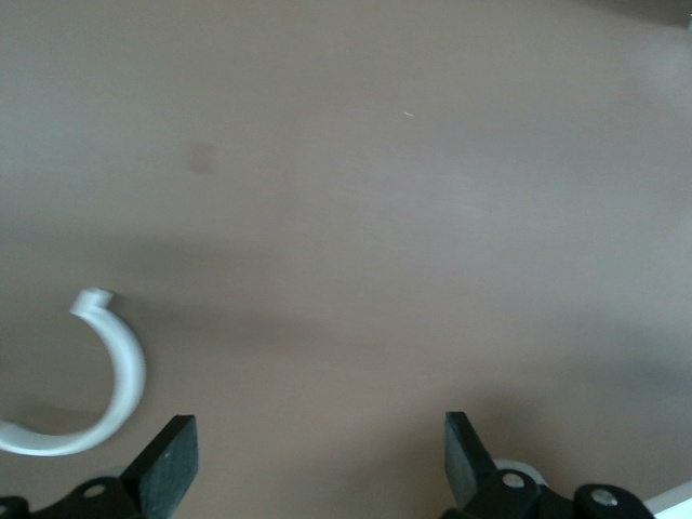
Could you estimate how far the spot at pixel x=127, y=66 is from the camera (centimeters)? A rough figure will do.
40 centimeters
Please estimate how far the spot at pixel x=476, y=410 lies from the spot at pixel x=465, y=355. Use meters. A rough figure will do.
0.07 meters
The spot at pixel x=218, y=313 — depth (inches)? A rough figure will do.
17 inches
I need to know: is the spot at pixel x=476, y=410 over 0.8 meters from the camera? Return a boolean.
False
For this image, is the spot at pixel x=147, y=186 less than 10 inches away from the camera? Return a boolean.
False
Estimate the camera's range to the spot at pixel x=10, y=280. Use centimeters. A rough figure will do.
41 centimeters
